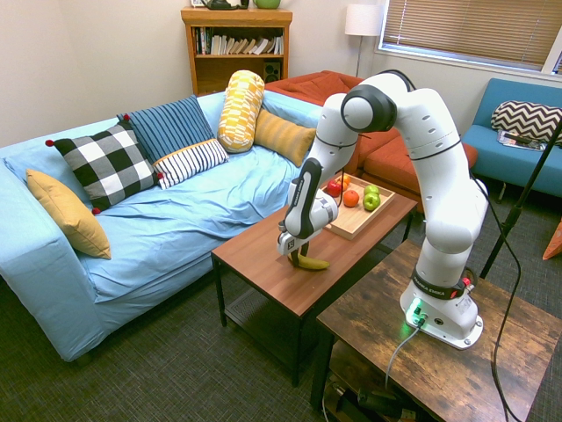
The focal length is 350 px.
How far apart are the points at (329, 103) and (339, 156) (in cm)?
13.9
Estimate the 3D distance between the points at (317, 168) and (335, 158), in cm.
5.2
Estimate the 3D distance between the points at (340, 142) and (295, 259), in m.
0.500
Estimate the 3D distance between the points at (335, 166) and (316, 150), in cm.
6.8
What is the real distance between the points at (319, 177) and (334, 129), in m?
0.129
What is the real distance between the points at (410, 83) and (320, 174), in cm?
30.9
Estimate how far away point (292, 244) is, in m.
1.182
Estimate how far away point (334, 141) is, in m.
0.906
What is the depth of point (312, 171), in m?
0.939
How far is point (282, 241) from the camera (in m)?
1.149
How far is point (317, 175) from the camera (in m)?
0.932
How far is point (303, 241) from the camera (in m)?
1.219
